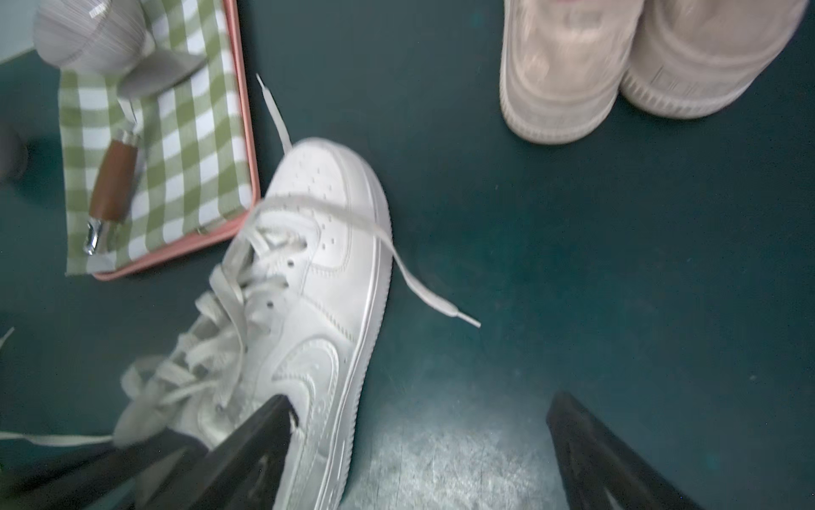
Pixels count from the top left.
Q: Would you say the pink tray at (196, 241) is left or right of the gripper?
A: I'd say left.
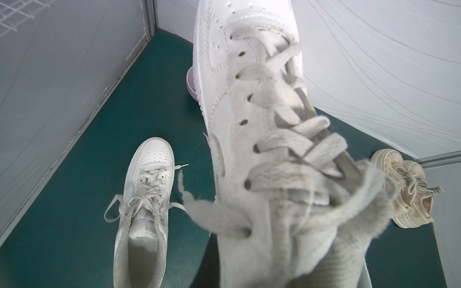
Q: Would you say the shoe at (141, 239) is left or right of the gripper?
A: I'd say left.
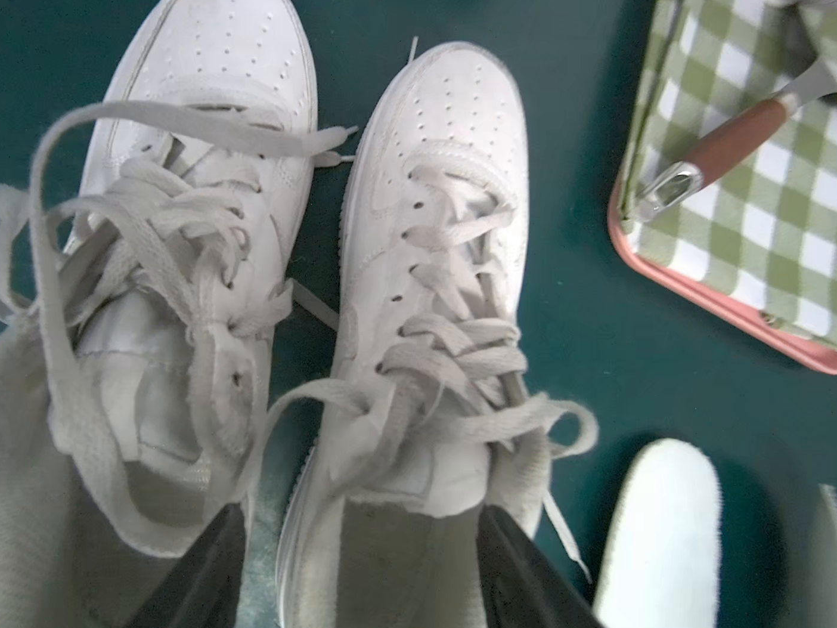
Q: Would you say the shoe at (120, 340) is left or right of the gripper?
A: I'd say left.
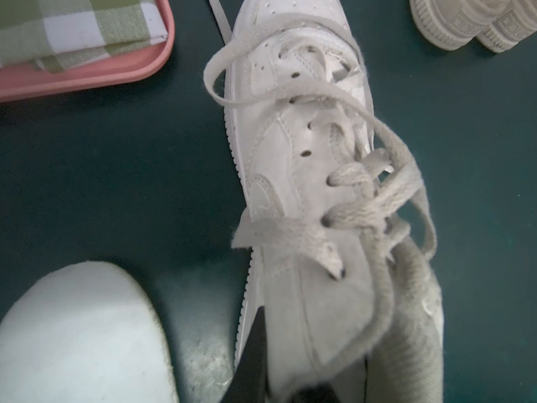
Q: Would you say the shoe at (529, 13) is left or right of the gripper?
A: I'd say right.
